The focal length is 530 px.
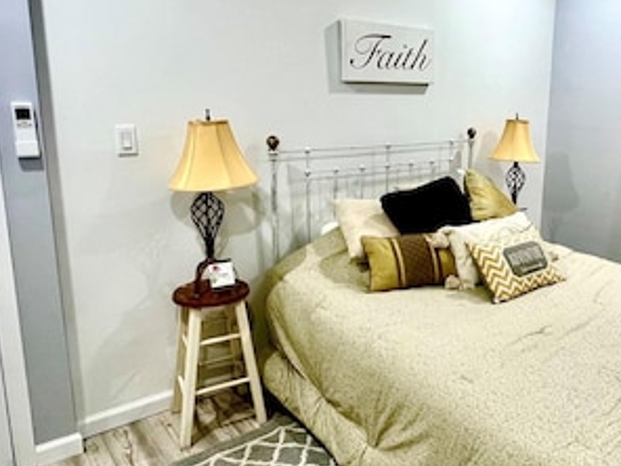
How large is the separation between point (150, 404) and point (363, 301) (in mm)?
1101

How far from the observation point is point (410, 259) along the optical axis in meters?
2.39

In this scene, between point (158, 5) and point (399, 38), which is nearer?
point (158, 5)

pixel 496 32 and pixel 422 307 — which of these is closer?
pixel 422 307

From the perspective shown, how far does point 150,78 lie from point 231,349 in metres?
1.25

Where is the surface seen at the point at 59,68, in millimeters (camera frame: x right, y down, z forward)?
(-869, -621, 2266)

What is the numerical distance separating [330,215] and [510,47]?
1699 mm

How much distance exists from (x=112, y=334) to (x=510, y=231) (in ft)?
5.87

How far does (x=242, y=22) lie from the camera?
251cm

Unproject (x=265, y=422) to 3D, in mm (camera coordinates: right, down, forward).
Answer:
(-151, 828, 2528)

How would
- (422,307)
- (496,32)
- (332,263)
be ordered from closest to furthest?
(422,307), (332,263), (496,32)

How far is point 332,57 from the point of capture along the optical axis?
274 centimetres

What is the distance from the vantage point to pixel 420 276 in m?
2.38

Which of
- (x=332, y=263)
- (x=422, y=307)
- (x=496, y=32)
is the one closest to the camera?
(x=422, y=307)

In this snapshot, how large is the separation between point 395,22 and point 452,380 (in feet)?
6.69

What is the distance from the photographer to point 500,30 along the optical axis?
3.23m

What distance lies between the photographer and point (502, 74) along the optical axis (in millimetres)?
3322

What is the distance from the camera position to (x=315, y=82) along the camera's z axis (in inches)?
107

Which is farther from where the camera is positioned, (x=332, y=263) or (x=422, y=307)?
(x=332, y=263)

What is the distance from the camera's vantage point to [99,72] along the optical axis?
91.4 inches

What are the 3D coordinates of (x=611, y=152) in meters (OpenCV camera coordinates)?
(2.04, -0.55, 3.21)

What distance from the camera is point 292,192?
2800 mm

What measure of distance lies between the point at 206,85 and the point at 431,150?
1.36 metres
